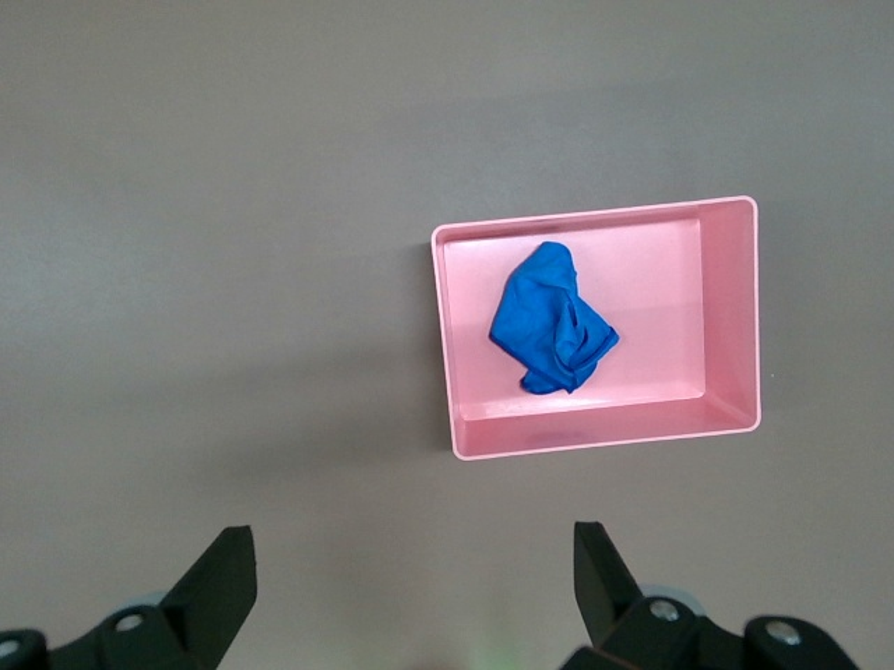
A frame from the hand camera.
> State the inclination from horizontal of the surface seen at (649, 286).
0 degrees.
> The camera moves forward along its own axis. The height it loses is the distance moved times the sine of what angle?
82 degrees.
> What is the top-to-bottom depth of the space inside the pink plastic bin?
3.3 inches.
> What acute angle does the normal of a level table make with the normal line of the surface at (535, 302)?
14 degrees.
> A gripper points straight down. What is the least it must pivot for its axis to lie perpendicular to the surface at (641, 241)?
1 degree.
